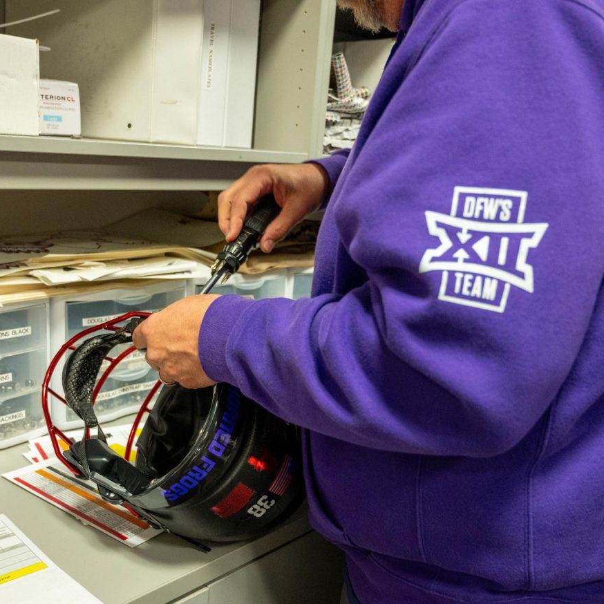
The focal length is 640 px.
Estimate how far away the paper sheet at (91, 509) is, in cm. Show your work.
Edge pixels: (21, 467), (152, 539)
Physical size ≈ 21.8 cm
Size in the image = √((152 - 21)² + (539 - 467)²) = 149 px
Depth = focal length · physical size / size in the image = 640 · 21.8 / 149 = 93.6 cm
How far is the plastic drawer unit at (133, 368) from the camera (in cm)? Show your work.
Edge pixels: (118, 288), (118, 419)
Physical size ≈ 24.2 cm
Size in the image = 419 - 288 = 131 px
Depth = focal length · physical size / size in the image = 640 · 24.2 / 131 = 118.2 cm
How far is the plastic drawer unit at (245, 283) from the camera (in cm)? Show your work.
Edge pixels: (211, 290), (287, 287)
Physical size ≈ 16.1 cm
Size in the image = √((287 - 211)² + (290 - 287)²) = 76 px
Depth = focal length · physical size / size in the image = 640 · 16.1 / 76 = 135.6 cm
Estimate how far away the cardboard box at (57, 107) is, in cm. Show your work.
Edge pixels: (59, 80), (59, 136)
Physical size ≈ 8.5 cm
Size in the image = 136 - 80 = 56 px
Depth = focal length · physical size / size in the image = 640 · 8.5 / 56 = 97.1 cm
